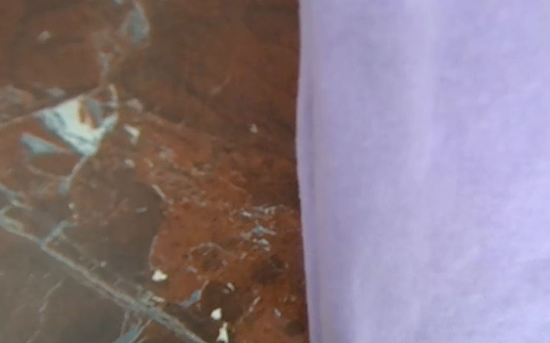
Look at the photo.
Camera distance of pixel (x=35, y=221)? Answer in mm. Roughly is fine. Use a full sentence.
In camera coordinates, pixel (x=35, y=221) has a depth of 79 mm.
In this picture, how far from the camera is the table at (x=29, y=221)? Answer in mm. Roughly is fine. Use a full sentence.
From the look of it, the table at (x=29, y=221) is 79 mm from the camera.
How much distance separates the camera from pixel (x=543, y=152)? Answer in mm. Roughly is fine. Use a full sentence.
Pixel (x=543, y=152) appears at a camera distance of 66 mm.
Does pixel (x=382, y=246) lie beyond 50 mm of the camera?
Yes
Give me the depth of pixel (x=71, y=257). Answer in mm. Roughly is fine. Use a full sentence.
Pixel (x=71, y=257) sits 81 mm from the camera.
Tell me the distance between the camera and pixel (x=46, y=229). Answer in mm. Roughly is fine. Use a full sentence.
The z-distance from the camera to pixel (x=46, y=229) is 79 mm.
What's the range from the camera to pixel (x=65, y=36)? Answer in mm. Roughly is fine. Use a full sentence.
Looking through the camera, pixel (x=65, y=36) is about 71 mm away.
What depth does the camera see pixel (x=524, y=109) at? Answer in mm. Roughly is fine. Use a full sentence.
The scene depth at pixel (x=524, y=109) is 65 mm.
